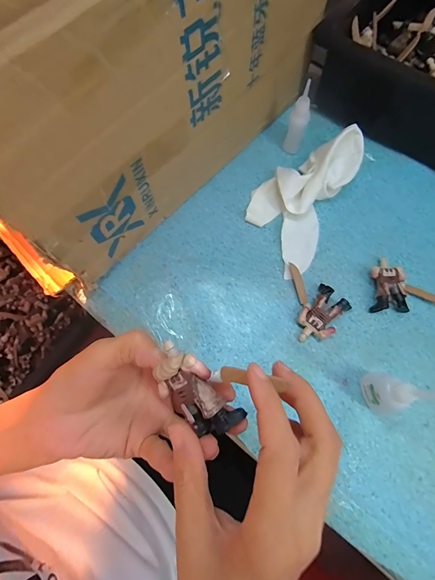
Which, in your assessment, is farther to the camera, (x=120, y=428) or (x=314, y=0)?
(x=314, y=0)

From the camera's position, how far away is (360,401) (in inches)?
11.90

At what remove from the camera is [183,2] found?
18.9cm

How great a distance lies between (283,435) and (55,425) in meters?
0.148

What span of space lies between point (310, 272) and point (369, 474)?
19.6 cm

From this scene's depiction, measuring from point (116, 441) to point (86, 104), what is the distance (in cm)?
21.0

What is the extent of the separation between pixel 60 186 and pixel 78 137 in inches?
1.33

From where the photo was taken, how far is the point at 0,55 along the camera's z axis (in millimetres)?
142

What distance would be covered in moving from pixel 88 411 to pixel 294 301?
214mm

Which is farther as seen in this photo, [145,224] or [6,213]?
[145,224]

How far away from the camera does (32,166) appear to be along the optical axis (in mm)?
183

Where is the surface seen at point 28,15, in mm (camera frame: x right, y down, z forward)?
(-84, -122, 140)

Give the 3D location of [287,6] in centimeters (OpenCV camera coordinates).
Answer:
(6.0, -24.4, 26.4)

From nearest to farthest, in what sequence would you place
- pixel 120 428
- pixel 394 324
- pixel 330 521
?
pixel 120 428 → pixel 330 521 → pixel 394 324

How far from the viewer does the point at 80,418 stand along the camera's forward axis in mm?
212

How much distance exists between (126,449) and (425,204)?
0.390m

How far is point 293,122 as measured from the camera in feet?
1.163

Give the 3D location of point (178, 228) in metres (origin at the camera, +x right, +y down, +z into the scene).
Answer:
(-0.044, -0.070, 0.361)

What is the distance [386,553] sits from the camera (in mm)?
268

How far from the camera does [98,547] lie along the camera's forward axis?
13.35 inches

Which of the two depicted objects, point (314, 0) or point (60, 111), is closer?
point (60, 111)

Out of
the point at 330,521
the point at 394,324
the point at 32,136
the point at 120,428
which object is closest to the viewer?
the point at 32,136

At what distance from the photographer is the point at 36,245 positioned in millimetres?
223
